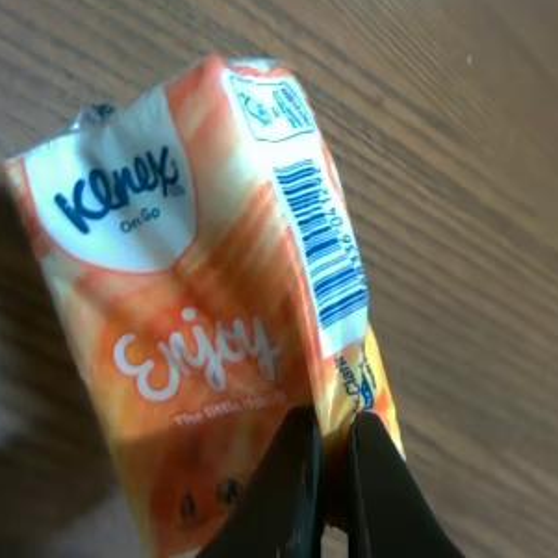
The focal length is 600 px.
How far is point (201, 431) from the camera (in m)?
0.095
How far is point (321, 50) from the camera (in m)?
0.223
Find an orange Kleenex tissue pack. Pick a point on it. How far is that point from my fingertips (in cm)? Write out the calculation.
Where the fingertips would meet: pixel (339, 442), depth: about 9.5 cm
Orange Kleenex tissue pack: pixel (199, 308), depth: about 9.3 cm
Forward = object depth - fingertip depth = 9.3 - 9.5 = -0.2 cm
Right of the fingertips: about -2.2 cm
Down from the fingertips: about -2.1 cm
Total distance = sqrt(forward^2 + right^2 + down^2) = sqrt((-0.2)^2 + (-2.2)^2 + (-2.1)^2) = 3.0 cm
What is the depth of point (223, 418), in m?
0.094
